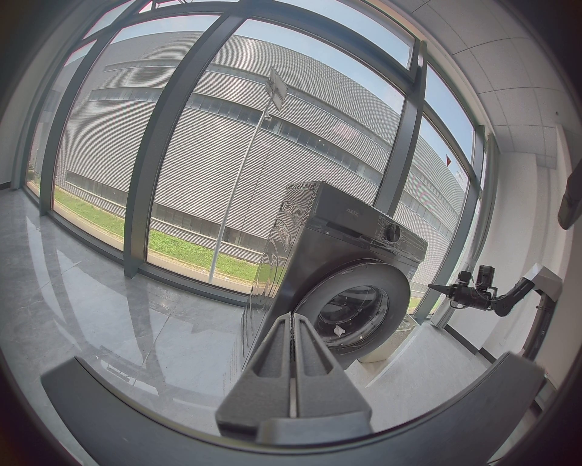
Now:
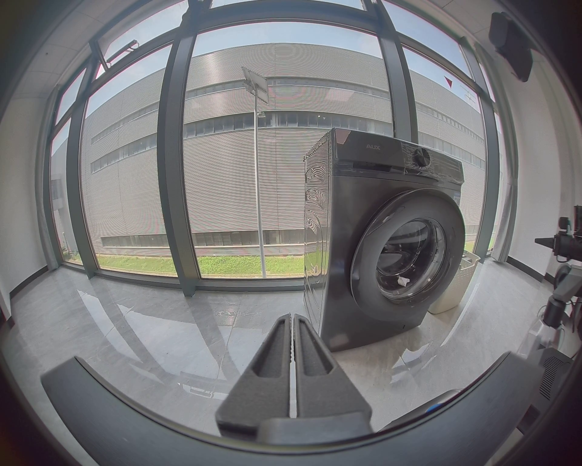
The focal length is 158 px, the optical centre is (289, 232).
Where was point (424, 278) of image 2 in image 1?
[358, 334]
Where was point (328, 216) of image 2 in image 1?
[287, 258]
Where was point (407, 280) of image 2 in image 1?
[343, 331]
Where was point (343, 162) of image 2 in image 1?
[319, 218]
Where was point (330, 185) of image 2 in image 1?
[299, 233]
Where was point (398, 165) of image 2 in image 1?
[368, 235]
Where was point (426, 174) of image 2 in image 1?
[390, 248]
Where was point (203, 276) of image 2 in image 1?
[149, 257]
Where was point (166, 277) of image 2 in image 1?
[112, 247]
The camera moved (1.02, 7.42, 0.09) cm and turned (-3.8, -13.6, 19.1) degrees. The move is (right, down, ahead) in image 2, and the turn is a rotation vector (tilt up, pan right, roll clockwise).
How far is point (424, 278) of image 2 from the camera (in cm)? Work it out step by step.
In image 1: (358, 334)
Lens distortion: too large to triangulate
Estimated depth ≈ 51.7 cm
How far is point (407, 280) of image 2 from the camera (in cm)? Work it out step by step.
In image 1: (343, 331)
Lens distortion: too large to triangulate
Estimated depth ≈ 52.1 cm
